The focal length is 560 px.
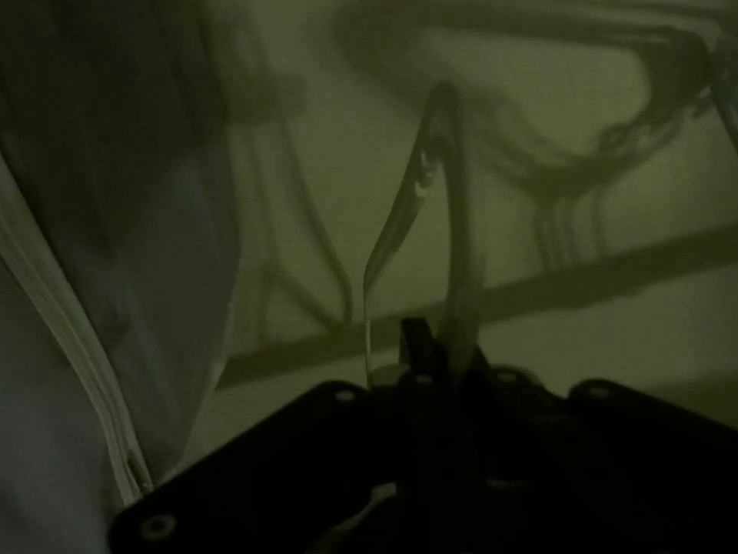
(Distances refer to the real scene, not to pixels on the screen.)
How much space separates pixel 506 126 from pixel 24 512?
1.364 ft

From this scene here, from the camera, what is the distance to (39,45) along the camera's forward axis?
317mm

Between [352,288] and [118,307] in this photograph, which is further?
[352,288]

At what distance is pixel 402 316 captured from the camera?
0.545 metres

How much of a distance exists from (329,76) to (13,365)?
1.022 feet

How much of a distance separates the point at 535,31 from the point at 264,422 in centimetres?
41.0

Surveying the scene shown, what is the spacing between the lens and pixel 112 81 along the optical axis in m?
0.358

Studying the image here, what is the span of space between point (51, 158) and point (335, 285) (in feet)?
0.922

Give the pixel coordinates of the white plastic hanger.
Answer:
(460, 231)

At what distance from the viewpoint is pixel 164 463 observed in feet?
1.264

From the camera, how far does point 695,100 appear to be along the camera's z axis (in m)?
0.440

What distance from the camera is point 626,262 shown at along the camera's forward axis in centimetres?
49.9

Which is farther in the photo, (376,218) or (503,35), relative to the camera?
(376,218)

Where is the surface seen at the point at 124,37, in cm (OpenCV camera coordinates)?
(-16.5, -16.2, 37.2)

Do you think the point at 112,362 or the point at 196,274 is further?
the point at 196,274

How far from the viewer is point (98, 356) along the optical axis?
0.321 m

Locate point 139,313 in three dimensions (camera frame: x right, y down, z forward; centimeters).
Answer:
(-15.1, 2.4, 36.2)

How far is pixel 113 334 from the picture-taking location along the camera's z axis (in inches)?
13.27
